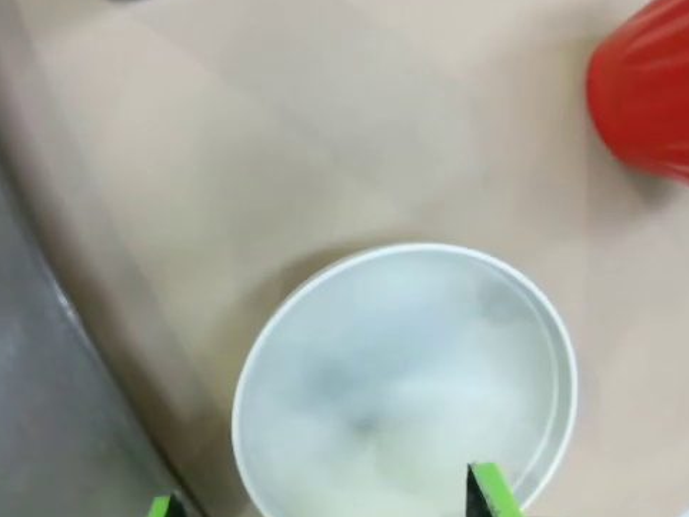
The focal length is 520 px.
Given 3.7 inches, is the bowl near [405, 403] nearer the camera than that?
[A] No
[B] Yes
A
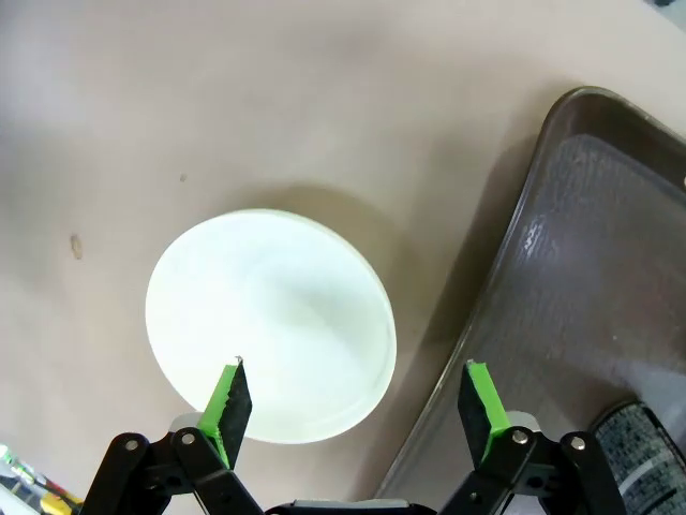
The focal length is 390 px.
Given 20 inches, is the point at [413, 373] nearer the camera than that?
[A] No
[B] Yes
B
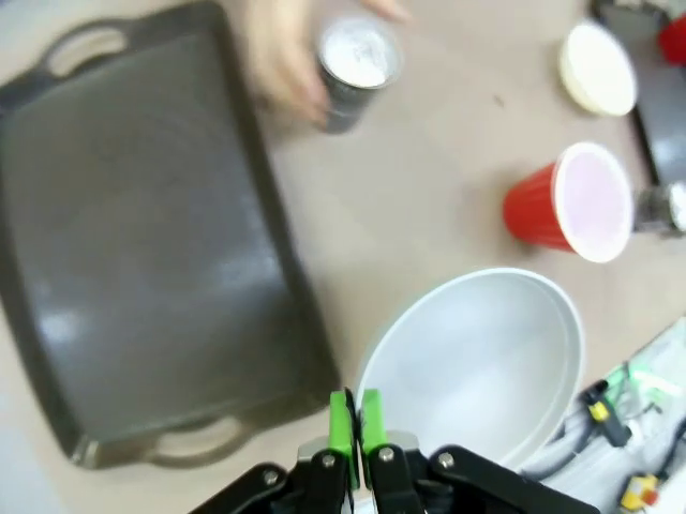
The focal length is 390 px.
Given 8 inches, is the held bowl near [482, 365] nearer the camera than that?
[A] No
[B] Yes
B
